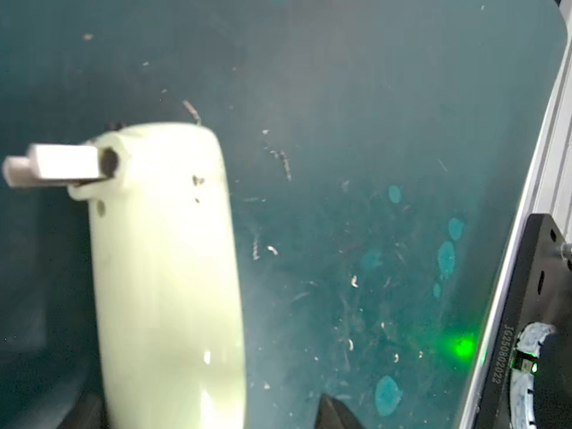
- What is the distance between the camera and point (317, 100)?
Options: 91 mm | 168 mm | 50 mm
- 168 mm
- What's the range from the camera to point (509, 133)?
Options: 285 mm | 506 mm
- 285 mm
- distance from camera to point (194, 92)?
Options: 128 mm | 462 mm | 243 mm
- 128 mm
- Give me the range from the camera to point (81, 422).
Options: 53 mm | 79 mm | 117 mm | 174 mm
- 79 mm
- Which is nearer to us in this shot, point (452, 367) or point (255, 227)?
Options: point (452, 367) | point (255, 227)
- point (255, 227)
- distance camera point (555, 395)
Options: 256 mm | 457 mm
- 256 mm
